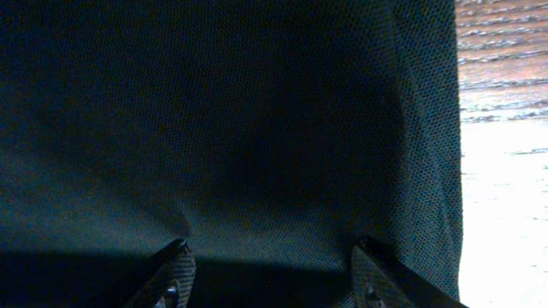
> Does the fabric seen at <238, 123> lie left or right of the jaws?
Left.
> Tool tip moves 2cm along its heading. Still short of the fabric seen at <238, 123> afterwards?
Nope.
